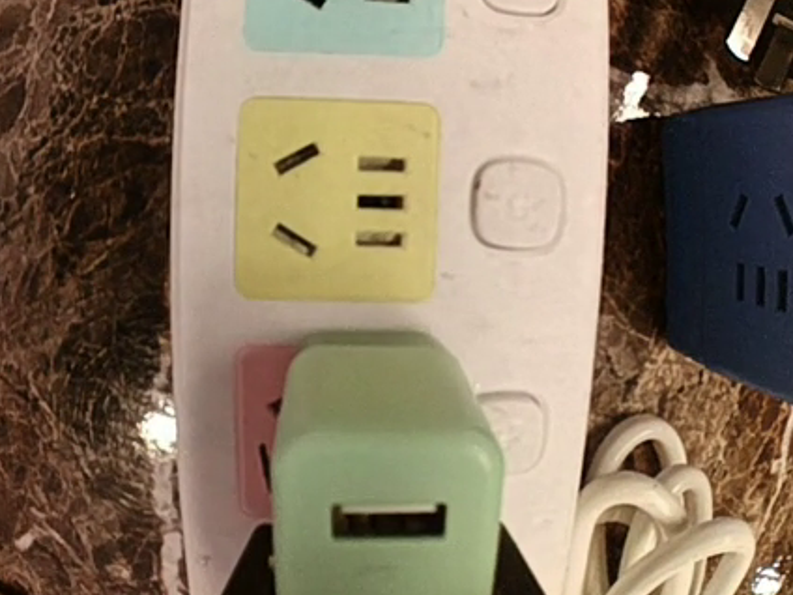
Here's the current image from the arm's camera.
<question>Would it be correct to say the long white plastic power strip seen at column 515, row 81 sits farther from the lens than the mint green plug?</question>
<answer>Yes.</answer>
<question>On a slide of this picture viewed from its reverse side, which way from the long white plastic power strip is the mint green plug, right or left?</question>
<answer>Right.</answer>
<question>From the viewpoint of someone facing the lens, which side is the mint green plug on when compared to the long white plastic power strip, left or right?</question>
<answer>Right.</answer>
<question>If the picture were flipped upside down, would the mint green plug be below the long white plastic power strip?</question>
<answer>No.</answer>
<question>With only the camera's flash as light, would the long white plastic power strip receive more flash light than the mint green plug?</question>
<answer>No.</answer>
